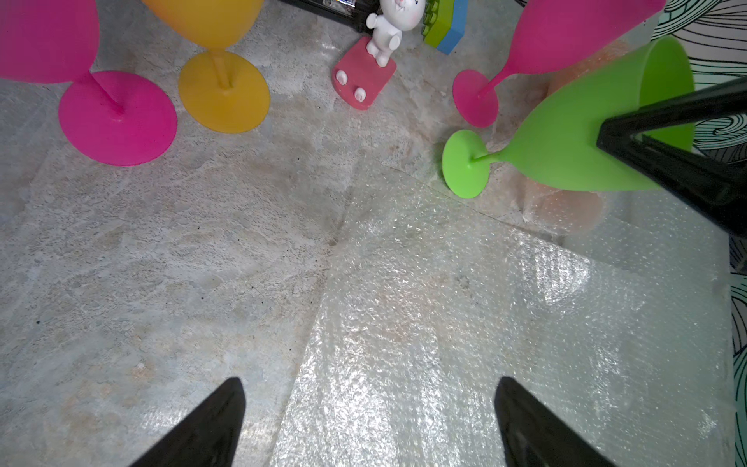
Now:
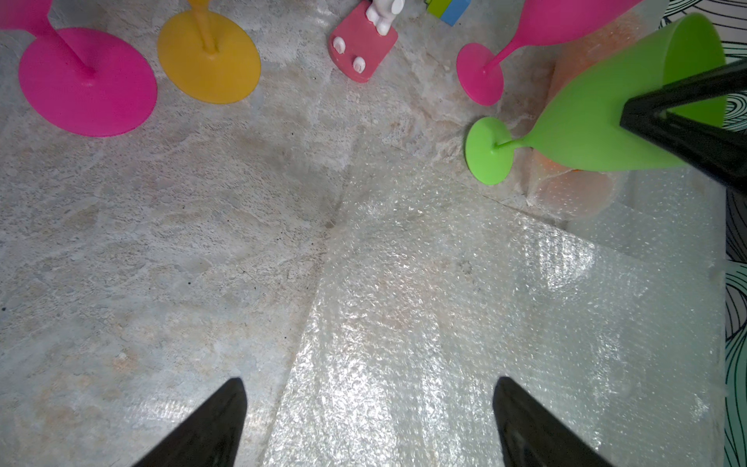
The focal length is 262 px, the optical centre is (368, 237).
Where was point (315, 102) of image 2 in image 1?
[319, 129]
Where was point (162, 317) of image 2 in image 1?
[177, 330]
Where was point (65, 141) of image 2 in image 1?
[96, 170]
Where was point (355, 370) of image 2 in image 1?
[356, 382]
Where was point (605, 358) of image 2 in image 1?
[605, 372]
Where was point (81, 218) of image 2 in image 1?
[108, 239]
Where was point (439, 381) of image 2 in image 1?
[438, 393]
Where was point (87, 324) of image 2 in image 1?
[110, 336]
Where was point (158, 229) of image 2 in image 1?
[175, 248]
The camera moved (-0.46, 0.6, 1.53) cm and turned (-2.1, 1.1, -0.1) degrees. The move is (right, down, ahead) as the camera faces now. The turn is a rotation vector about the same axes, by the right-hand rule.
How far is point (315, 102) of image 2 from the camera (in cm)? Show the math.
Same point in image 1: (319, 129)
Lens distortion: small, but non-square pixels can throw off triangulation
Estimated depth ≈ 24.5 cm
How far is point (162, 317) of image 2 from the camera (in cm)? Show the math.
Same point in image 1: (177, 330)
Lens distortion: small
With the camera's turn undone = (177, 330) rotated by (2.1, -1.1, 0.1) degrees = (171, 320)
Disparity in x = 171 - 162 = 9 px, too small to triangulate
Estimated depth ≈ 19.1 cm
